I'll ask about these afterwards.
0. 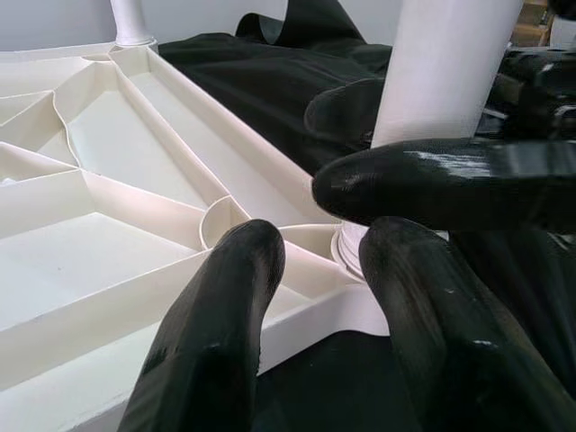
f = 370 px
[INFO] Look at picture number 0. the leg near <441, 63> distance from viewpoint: 89 mm.
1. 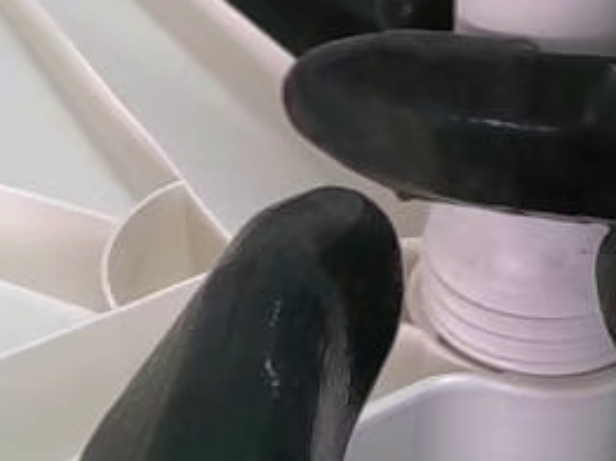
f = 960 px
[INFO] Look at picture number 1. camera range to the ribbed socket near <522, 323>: 139 mm.
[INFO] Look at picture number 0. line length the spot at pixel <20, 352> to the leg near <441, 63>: 144 mm.
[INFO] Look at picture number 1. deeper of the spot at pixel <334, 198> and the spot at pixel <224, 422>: The spot at pixel <334, 198>.
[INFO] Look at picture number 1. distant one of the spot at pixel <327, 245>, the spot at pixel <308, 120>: The spot at pixel <308, 120>.
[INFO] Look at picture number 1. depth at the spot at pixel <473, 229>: 138 mm.
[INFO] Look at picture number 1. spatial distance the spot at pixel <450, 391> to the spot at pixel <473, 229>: 25 mm.
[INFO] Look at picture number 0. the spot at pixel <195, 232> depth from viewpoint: 160 mm.
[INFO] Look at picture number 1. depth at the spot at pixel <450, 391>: 144 mm.
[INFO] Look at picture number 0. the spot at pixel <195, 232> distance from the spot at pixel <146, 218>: 28 mm.
